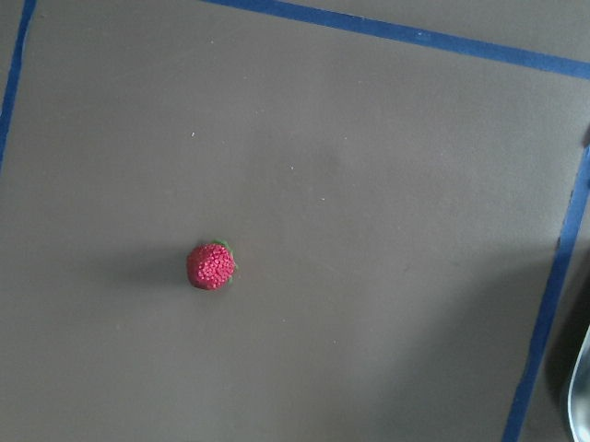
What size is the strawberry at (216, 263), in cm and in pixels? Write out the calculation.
Actual span ≈ 3.0 cm
Endpoints: (188, 274), (233, 258)
Apparent span = √((233 − 188)² + (274 − 258)²) = 48 px
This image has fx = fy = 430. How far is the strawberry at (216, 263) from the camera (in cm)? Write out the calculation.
Depth = focal length × actual span ÷ apparent span = 430 × 3.0 ÷ 48 = 26.9 cm
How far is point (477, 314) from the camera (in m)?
0.270
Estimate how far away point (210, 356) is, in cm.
28.7
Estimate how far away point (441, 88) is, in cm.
26.7
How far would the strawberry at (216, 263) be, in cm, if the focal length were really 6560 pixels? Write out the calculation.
Depth = focal length × actual span ÷ apparent span = 6560 × 3.0 ÷ 48 = 410.0 cm
